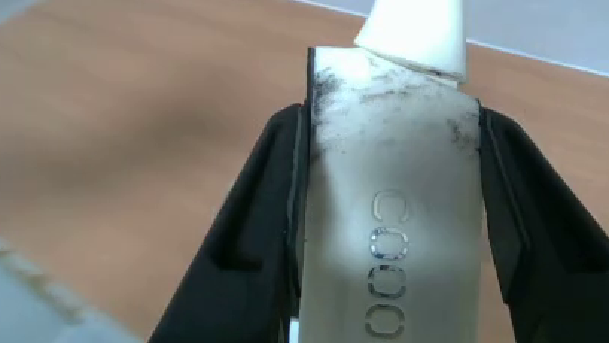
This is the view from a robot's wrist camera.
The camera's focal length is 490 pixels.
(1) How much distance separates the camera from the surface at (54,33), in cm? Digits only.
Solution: 94.0
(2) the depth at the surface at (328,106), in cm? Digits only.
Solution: 13.9
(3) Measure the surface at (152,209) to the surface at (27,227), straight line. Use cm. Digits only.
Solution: 15.2
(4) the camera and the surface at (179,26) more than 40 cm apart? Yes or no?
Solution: Yes.
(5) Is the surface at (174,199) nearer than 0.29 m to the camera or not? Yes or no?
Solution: No.
